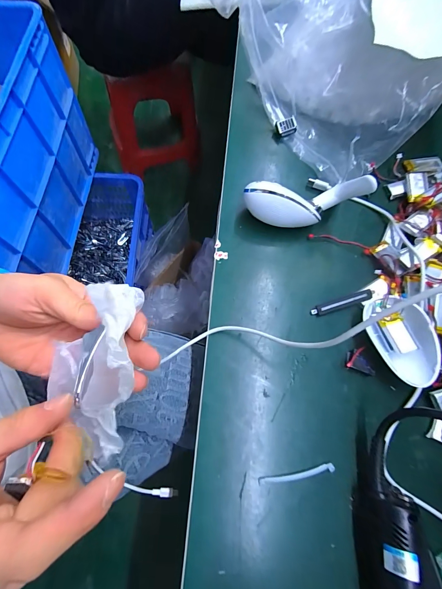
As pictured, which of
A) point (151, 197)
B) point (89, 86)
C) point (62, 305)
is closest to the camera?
point (62, 305)

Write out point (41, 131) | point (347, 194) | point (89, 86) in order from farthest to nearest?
point (89, 86) > point (41, 131) > point (347, 194)

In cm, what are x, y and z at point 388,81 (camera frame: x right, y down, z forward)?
(17.5, -22.3, 31.9)

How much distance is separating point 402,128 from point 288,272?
0.20m

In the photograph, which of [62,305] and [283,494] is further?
[283,494]

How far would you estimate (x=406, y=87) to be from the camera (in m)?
0.32

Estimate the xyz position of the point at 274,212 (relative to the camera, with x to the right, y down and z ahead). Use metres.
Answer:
(0.055, -0.086, 0.305)

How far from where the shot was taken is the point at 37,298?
0.640 ft

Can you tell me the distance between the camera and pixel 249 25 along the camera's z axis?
0.35 metres

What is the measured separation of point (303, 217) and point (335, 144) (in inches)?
5.29

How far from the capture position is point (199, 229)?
115.0 cm

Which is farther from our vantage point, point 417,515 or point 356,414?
point 356,414

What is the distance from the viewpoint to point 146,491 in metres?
0.34

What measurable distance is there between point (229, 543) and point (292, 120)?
458 millimetres

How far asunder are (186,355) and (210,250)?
41.8 cm

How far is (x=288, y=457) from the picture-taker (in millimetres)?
249

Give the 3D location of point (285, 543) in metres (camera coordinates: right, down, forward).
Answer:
(0.053, 0.207, 0.228)

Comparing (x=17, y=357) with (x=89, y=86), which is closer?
(x=17, y=357)

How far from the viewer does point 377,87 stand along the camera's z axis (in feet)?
1.08

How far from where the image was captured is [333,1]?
1.098 feet

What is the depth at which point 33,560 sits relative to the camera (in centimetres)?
10.7

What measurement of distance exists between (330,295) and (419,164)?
7.81 inches

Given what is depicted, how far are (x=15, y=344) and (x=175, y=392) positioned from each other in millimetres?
181
